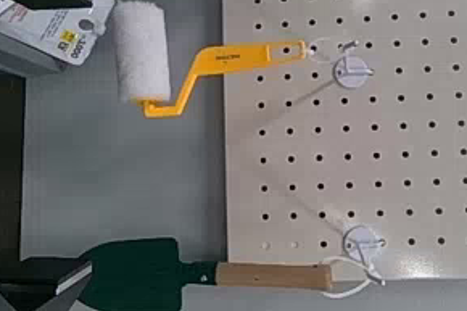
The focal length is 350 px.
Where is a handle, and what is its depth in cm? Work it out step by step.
Position in the image: (237, 274)
Edges: (216, 276), (330, 278)
Size in the image = √((330 - 216)² + (278 - 276)²) = 114 px
Physical size ≈ 8.7 cm
Distance = focal length × physical size / size in the image = 350 × 8.7 / 114 = 26.7 cm
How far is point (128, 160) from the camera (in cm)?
41.0
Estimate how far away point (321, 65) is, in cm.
36.8
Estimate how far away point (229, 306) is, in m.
0.39
